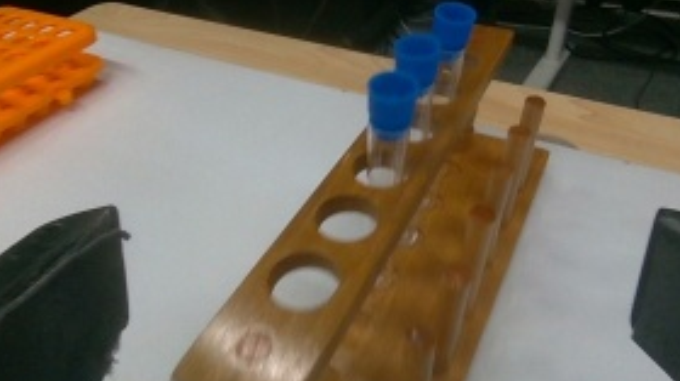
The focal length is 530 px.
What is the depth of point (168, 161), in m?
0.356
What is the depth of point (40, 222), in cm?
31.9
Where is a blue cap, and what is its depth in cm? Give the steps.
Position in the image: (416, 47)
Edges: (397, 61), (438, 61)
Span in pixels = 438 − 397 = 41 px
True span ≈ 1.4 cm
Depth = focal length × true span / span in pixels = 530 × 1.4 / 41 = 18.1 cm
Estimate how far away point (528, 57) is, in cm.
170.9
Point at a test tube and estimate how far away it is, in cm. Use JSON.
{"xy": [392, 83], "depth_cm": 17.3}
